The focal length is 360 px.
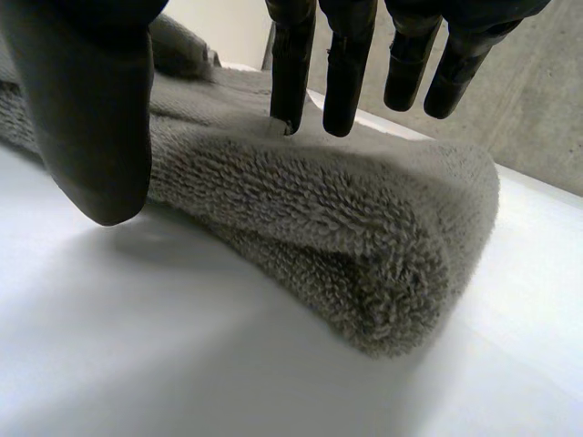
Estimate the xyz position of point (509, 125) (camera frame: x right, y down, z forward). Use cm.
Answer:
(35.8, -14.6, 57.5)

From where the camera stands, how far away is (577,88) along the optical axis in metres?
0.512

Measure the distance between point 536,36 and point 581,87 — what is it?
0.101m

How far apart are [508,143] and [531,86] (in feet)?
0.295

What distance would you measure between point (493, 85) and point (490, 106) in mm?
35

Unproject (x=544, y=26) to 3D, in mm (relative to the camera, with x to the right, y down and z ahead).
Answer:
(380, -281, 528)

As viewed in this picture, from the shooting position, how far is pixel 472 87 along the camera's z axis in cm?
60.4

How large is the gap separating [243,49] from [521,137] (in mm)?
610

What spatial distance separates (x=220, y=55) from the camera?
0.804 metres

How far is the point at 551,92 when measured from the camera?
53.3cm

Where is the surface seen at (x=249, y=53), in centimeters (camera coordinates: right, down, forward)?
(-9.4, -38.9, 85.6)

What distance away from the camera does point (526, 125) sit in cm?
56.0

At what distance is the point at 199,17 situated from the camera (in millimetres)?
729

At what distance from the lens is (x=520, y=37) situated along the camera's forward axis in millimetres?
549

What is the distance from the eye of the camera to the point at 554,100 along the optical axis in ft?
1.746

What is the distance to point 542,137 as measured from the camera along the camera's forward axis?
1.799 ft
